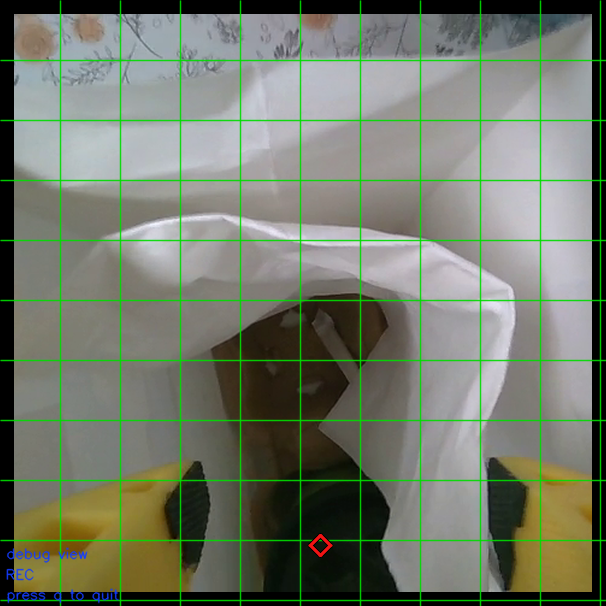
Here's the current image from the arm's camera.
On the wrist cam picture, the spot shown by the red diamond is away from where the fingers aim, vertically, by 10.9 cm down.
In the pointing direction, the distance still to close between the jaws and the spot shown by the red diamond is 6.9 cm.
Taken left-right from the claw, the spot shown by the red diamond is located 1.0 cm left.
